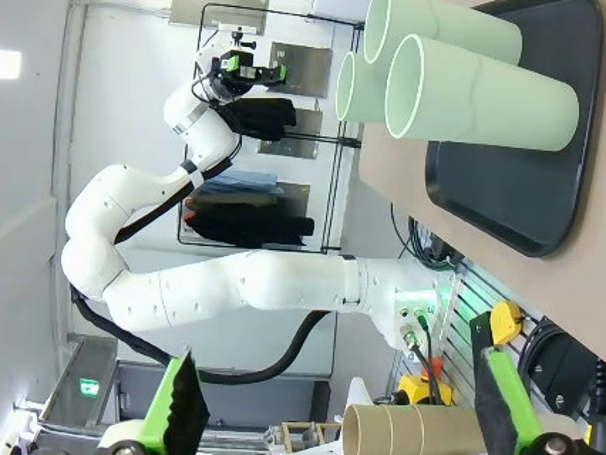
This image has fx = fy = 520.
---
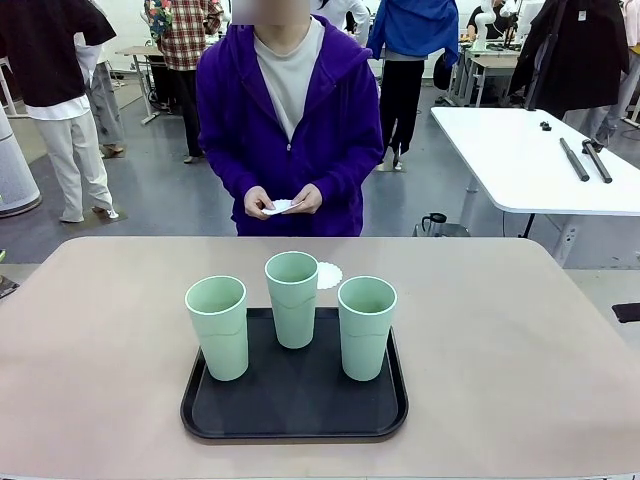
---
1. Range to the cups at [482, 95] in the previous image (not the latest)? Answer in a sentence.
The cups at [482, 95] in the previous image (not the latest) lies at roughly 1.3 ft from the camera.
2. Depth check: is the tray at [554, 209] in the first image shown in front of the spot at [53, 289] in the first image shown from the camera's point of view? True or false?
true
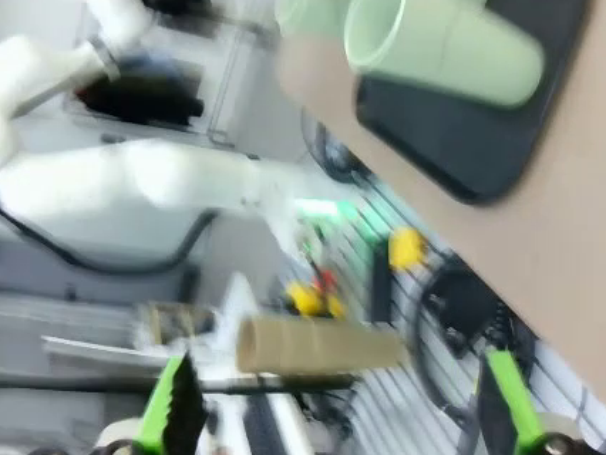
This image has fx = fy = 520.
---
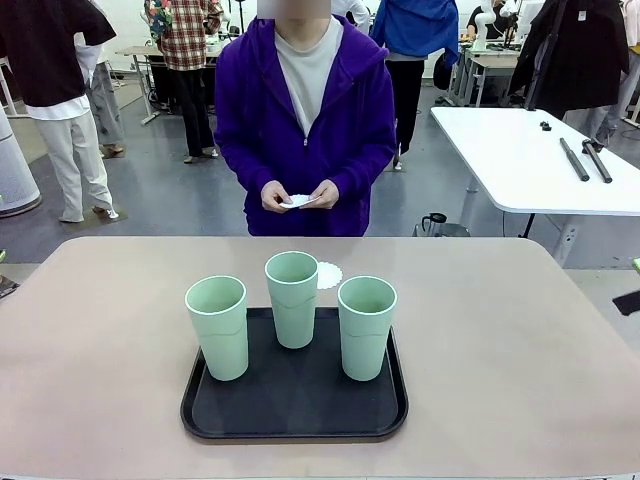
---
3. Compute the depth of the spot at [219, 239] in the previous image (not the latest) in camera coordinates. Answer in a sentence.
The picture puts the spot at [219, 239] in the previous image (not the latest) at a depth of 13.9 ft.
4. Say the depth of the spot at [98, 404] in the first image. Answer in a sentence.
From where the picture was taken, the spot at [98, 404] in the first image is about 13.7 ft away.
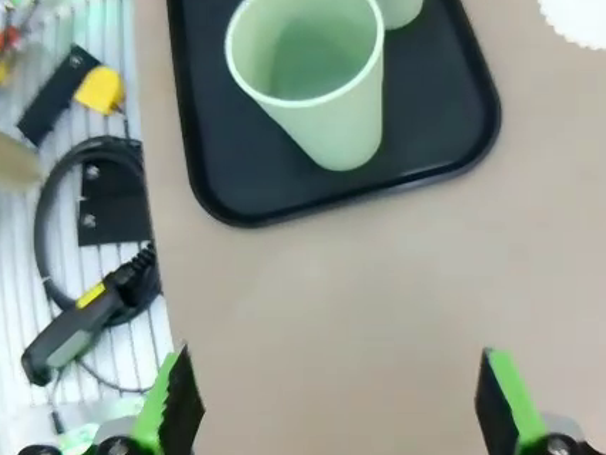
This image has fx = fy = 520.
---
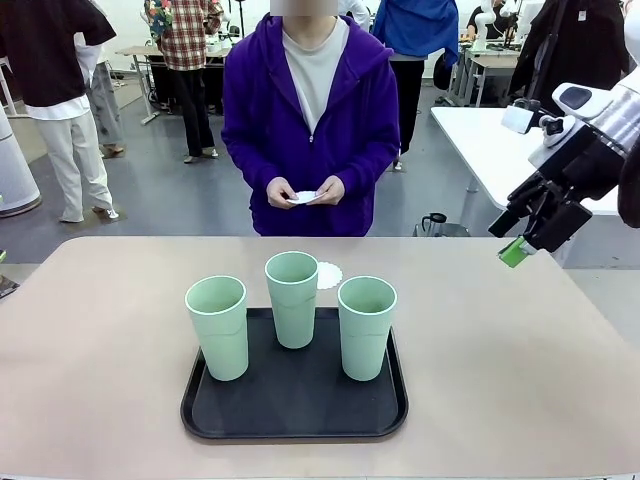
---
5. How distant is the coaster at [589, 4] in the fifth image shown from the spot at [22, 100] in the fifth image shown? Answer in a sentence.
The distance of the spot at [22, 100] in the fifth image shown from the coaster at [589, 4] in the fifth image shown is about 2.5 ft.
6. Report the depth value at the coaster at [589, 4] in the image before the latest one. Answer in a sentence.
The z-distance from the camera to the coaster at [589, 4] in the image before the latest one is 1.3 ft.
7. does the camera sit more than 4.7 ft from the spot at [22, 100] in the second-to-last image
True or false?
false
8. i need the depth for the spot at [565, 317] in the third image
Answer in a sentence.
The z-distance from the camera to the spot at [565, 317] in the third image is 1.2 ft.
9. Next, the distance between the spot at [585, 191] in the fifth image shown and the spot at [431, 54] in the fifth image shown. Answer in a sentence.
The straight-line distance between the spot at [585, 191] in the fifth image shown and the spot at [431, 54] in the fifth image shown is 0.6 ft.
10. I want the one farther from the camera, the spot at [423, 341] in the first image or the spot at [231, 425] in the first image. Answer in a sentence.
Looking at the spot at [423, 341] in the first image and the spot at [231, 425] in the first image, the one further back is the spot at [231, 425] in the first image.
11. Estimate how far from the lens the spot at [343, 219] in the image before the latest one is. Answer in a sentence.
The spot at [343, 219] in the image before the latest one lies at roughly 1.3 ft from the camera.
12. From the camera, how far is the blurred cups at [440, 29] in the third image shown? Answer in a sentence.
The blurred cups at [440, 29] in the third image shown appears at a camera distance of 1.1 ft.
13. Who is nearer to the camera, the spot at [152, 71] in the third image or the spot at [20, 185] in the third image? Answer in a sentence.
Of the spot at [152, 71] in the third image and the spot at [20, 185] in the third image, the lower depth value goes to the spot at [20, 185] in the third image.
